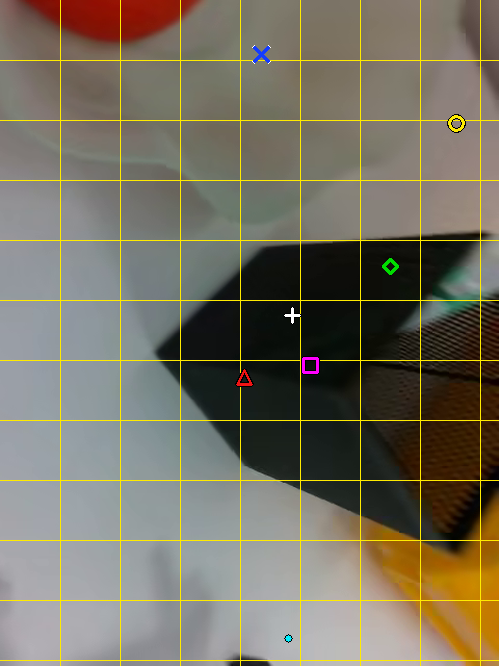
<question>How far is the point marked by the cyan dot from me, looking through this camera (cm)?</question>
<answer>30.2</answer>
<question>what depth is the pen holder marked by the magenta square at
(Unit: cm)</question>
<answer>18.4</answer>
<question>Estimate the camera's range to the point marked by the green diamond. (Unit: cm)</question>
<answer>20.6</answer>
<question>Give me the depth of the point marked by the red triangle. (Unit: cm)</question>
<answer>20.7</answer>
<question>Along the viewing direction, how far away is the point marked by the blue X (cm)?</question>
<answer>27.3</answer>
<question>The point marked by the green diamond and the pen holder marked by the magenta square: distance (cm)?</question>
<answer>4.7</answer>
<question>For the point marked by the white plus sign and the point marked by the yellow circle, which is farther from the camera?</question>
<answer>point marked by the yellow circle</answer>
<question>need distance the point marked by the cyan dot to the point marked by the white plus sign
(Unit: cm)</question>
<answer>17.4</answer>
